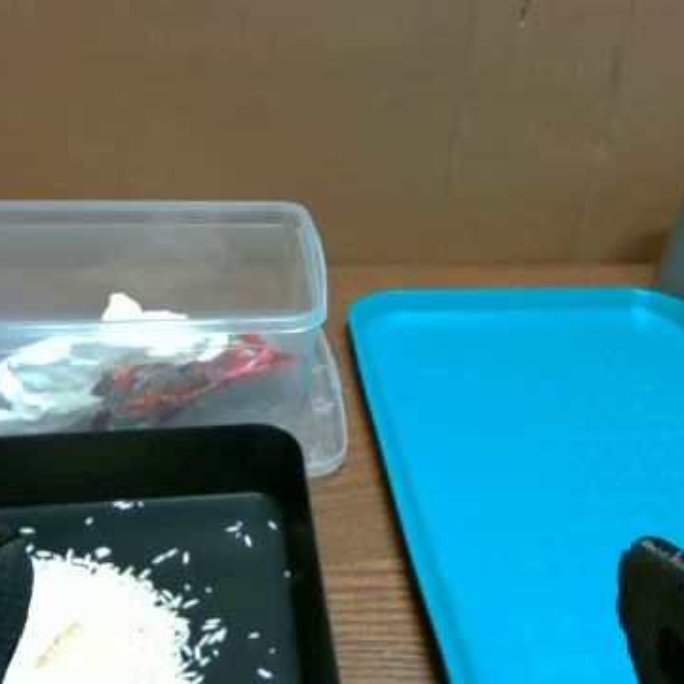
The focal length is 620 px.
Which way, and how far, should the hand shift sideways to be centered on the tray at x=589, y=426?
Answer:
right: 17.1 centimeters
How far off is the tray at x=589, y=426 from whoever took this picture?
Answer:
40.2 centimeters
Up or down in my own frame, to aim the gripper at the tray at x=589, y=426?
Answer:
down
